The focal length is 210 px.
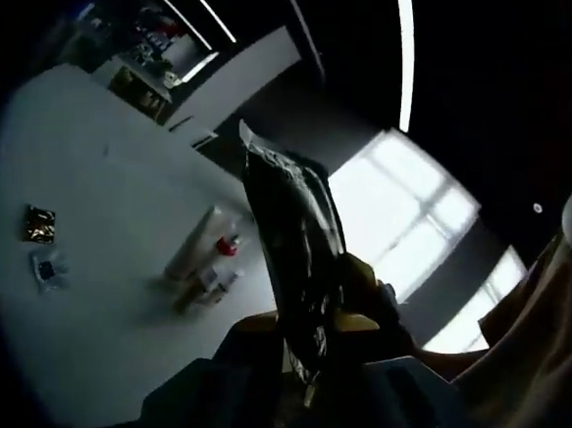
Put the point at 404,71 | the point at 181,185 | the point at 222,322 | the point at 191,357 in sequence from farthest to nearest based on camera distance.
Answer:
the point at 404,71
the point at 181,185
the point at 222,322
the point at 191,357

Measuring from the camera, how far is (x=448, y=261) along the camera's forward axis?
185.4 cm

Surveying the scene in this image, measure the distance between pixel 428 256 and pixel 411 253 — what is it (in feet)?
0.74

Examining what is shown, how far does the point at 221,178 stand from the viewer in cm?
118.8

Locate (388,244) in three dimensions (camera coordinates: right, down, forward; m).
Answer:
(1.188, 0.348, 2.199)

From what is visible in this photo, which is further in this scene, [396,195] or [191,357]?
[396,195]

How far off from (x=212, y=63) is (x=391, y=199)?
3.00 m

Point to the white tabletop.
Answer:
(111, 208)

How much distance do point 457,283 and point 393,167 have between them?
1.69m

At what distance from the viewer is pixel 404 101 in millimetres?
1754

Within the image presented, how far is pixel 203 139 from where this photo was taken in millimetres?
1402

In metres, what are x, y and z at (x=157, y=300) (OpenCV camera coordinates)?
(-0.209, 0.135, 0.266)

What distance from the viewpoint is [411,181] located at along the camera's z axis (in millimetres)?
2265

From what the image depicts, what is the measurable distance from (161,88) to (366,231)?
3.21m

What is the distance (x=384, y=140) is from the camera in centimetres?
250.2

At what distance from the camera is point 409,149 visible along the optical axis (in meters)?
2.36

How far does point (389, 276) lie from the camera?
2098mm

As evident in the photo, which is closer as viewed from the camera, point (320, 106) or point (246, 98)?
point (246, 98)
